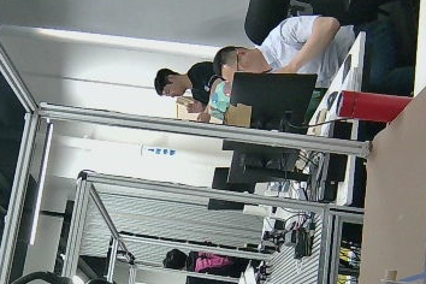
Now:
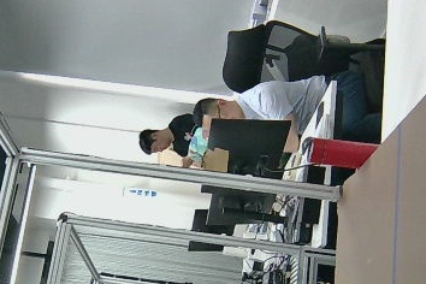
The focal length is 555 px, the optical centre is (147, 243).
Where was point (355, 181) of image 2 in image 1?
[386, 135]
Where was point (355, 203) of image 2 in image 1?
[386, 159]
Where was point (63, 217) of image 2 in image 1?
[82, 175]
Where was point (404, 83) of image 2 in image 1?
out of view
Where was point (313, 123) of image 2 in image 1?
[340, 77]
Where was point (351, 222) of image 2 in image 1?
[382, 178]
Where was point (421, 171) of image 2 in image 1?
out of view
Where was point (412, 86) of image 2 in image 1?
out of view
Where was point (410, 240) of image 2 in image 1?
out of view
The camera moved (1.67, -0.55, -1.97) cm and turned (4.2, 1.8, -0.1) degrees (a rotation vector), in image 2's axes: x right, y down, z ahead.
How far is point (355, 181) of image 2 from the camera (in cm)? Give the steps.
In image 1: (386, 135)
Lens distortion: small
With the camera's turn undone = (386, 135) rotated by (-4.2, -1.8, 0.1) degrees = (363, 178)
Disparity in x = 363 − 355 = 8 px, too small to triangulate
Depth by eye ≈ 140.1 cm
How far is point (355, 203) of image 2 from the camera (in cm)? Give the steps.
In image 1: (386, 159)
Lens distortion: small
With the camera's turn undone = (386, 159) rotated by (-4.2, -1.8, 0.1) degrees = (364, 201)
Disparity in x = 364 − 355 = 9 px, too small to triangulate
Depth by eye ≈ 137.8 cm
